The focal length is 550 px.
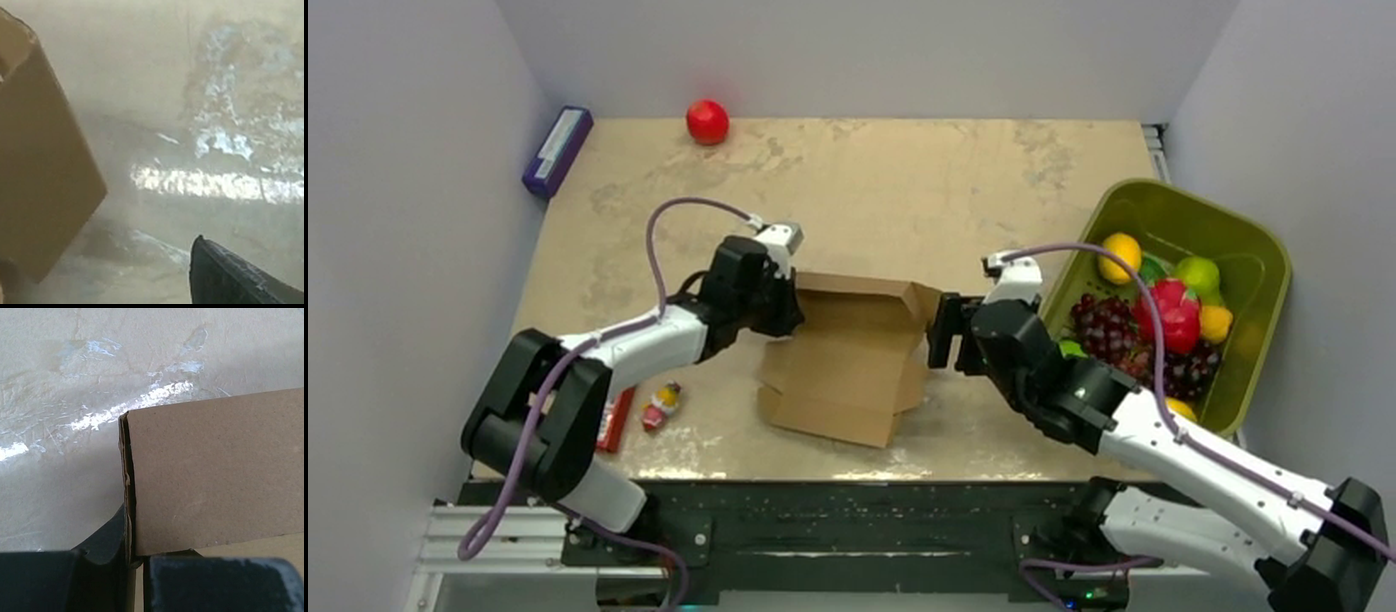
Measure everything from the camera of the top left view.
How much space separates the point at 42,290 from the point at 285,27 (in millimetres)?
196

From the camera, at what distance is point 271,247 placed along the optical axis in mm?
297

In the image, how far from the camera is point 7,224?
0.667 feet

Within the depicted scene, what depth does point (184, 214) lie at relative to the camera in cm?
30.3

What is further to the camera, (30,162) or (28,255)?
(28,255)

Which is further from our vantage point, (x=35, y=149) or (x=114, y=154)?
(x=114, y=154)

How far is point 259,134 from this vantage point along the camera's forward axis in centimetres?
30.9

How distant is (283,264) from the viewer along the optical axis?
295 mm

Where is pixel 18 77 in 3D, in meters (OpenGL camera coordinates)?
(-0.043, 0.024, -0.176)

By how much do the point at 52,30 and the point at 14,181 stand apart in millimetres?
157

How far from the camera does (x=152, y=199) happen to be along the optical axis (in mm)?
306

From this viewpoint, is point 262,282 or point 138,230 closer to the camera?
point 262,282

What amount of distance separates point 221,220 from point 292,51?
3.90 inches

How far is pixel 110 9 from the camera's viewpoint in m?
0.329

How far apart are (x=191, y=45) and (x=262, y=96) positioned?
1.90 inches

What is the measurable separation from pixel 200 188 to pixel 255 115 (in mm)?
49

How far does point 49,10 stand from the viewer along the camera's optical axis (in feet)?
1.088

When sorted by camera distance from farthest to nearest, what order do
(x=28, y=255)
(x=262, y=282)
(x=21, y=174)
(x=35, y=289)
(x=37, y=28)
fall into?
1. (x=37, y=28)
2. (x=35, y=289)
3. (x=28, y=255)
4. (x=21, y=174)
5. (x=262, y=282)

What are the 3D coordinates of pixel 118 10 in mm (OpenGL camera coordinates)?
(-21, 82, -328)

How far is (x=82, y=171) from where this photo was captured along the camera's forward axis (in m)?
0.229

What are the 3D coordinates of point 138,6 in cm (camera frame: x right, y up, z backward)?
(-0.9, 8.4, -32.8)

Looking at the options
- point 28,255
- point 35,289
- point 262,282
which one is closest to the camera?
point 262,282

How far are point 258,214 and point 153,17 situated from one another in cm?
12.6
